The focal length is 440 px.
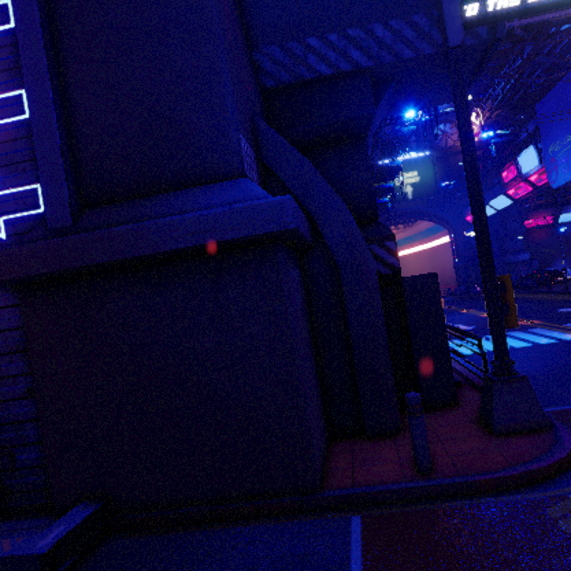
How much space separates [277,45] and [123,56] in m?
3.53

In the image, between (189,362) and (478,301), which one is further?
(478,301)

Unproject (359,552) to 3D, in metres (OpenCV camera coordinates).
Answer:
(0.80, 2.88, 4.59)

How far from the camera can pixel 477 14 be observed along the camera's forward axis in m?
7.14

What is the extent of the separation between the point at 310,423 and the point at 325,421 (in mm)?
1895

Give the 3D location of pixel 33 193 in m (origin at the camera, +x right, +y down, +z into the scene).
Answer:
(-3.82, -1.39, 6.90)

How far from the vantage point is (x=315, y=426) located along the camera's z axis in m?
6.34

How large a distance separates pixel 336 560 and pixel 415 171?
56299 mm

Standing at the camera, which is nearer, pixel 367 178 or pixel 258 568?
pixel 258 568

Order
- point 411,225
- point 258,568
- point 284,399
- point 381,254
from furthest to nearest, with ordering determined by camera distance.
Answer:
1. point 411,225
2. point 381,254
3. point 284,399
4. point 258,568

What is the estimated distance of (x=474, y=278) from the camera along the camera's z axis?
49.7 m

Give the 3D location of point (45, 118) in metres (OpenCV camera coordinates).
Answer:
(-3.48, -2.42, 6.63)

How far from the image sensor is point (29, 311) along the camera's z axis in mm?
6481

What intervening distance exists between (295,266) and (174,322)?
2.07 m

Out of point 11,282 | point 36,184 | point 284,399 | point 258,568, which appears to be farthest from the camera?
point 36,184

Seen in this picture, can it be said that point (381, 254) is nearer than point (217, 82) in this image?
No

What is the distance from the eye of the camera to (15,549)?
5136mm

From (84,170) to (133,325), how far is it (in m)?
2.55

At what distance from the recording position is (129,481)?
6.21 m

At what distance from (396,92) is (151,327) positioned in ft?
27.5

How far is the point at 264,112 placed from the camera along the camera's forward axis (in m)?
9.66

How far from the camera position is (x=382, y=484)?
5693 millimetres

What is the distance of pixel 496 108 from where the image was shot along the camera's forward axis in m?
52.3
